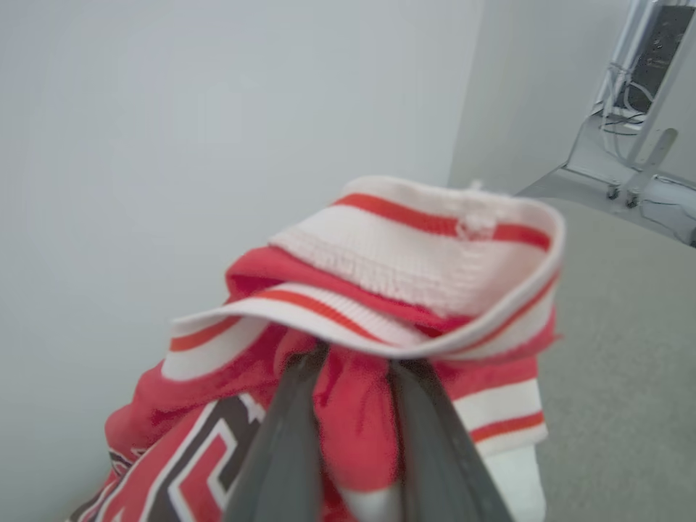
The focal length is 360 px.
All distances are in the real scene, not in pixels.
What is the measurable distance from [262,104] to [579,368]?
0.373 m

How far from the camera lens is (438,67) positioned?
0.498 meters

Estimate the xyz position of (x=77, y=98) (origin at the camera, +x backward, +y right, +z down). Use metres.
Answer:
(-0.228, -0.176, -0.106)

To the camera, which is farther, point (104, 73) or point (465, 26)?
point (465, 26)

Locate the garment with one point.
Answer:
[418,254]

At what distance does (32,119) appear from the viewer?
8.52 inches

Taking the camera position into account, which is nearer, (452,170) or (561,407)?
(561,407)

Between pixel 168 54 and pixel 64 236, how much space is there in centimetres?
15.2

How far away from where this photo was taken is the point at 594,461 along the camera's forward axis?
0.831 ft

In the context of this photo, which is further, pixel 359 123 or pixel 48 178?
pixel 359 123

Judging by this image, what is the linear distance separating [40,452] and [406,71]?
1.825 ft

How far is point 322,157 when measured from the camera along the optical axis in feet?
1.339

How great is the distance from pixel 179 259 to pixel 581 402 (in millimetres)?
369

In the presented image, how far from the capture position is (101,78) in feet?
0.762

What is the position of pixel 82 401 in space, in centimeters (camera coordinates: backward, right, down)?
(-32.0, -23.6, 12.5)

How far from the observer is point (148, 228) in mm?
299

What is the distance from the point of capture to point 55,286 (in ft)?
0.875

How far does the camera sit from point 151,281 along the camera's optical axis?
32.1 cm
